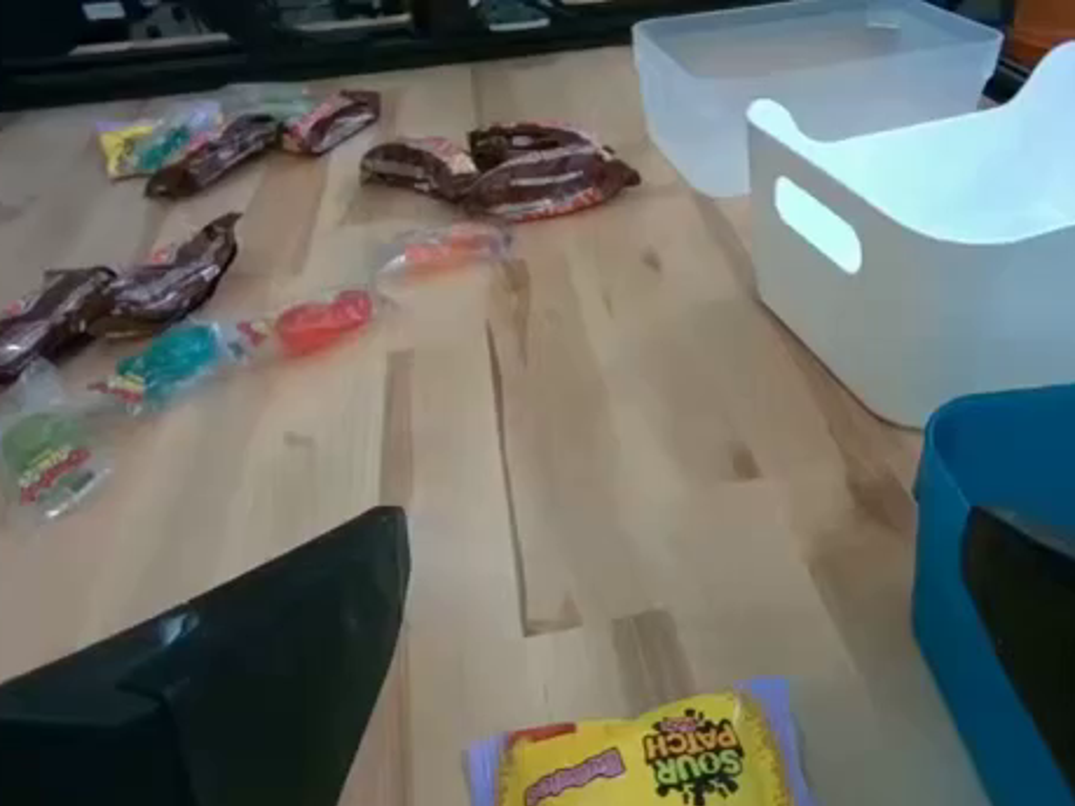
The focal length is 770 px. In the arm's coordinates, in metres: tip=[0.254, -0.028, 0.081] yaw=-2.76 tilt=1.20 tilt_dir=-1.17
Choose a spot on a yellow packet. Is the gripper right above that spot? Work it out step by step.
Yellow packet: pixel (682, 774)
Going straight down, the gripper lands at: (705, 800)
Error right in the image ≈ -0.005 m
Error up in the image ≈ 0.006 m
Image right, in the arm's axes = (cos(yaw), sin(yaw)) = (cos(-2.76), sin(-2.76)) = (-0.928, -0.372)
Image up, in the arm's axes = (-sin(yaw), cos(yaw)) = (0.372, -0.928)
Move = error right × image right + error up × image up = -0.005 × (-0.928, -0.372) + 0.006 × (0.372, -0.928) = (0.007, -0.004) m
Goal = tip + move = (0.254, -0.028) + (0.007, -0.004) = (0.261, -0.032) m
Distance to move = √(0.007² + (-0.004)²) = 0.008 m
Lined up (within 0.02 m)? 0.008 < 0.02, so yes
